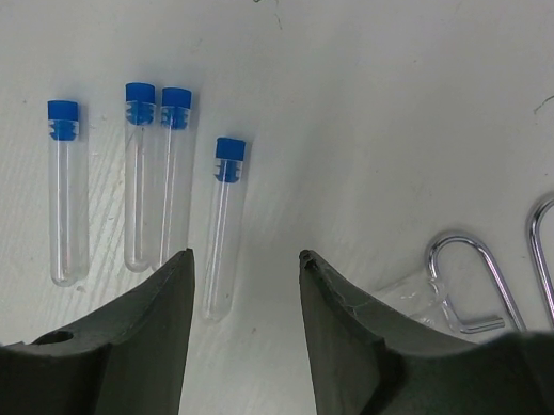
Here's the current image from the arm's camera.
the blue-capped tube at (228, 186)_width:
0.014m
the blue-capped tube at (228, 186) overall length:
0.085m
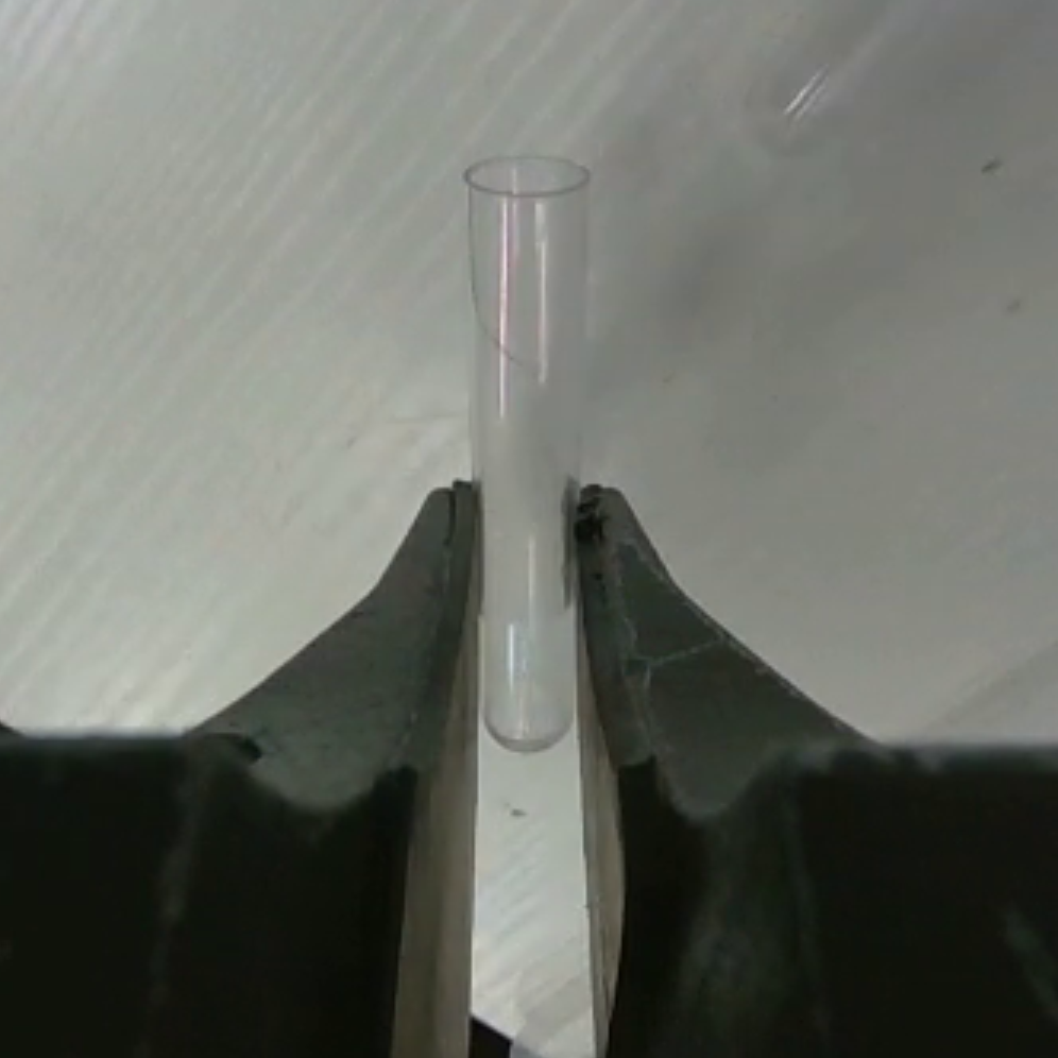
the tube_width:
0.015m
the tube overall length:
0.086m
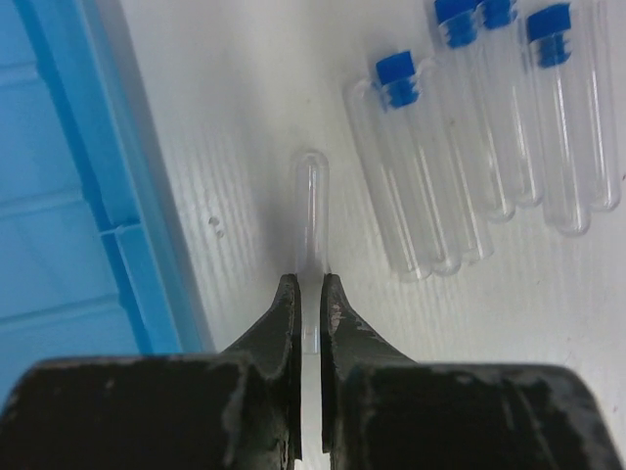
the blue lid at (396, 69)_width:
0.011m
the blue lid at (396, 69) overall length:
0.017m
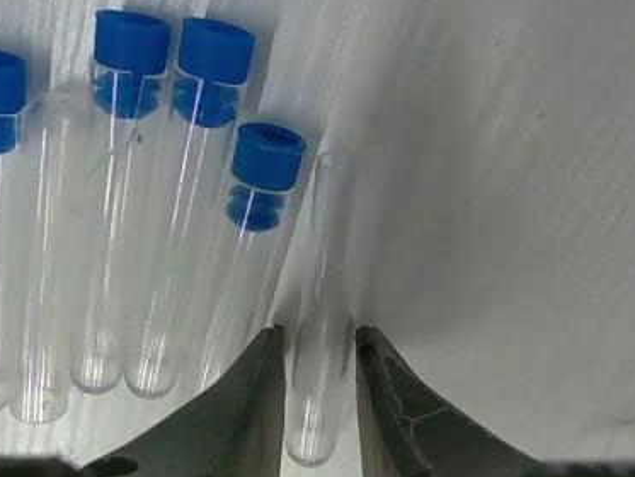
the blue ribbed lid at (269, 152)_width:
0.013m
